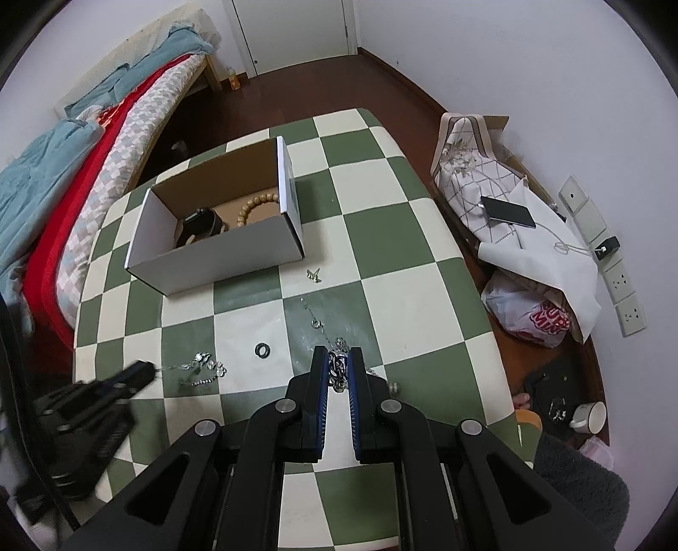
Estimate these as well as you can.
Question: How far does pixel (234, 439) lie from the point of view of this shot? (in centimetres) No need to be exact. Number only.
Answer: 6

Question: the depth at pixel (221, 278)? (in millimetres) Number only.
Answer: 259

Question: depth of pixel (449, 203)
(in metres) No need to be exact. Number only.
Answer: 0.64

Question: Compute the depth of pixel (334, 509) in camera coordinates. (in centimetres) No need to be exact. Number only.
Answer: 16

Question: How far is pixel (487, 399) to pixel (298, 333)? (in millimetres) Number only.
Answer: 182

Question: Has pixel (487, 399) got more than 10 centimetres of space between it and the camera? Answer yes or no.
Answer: yes

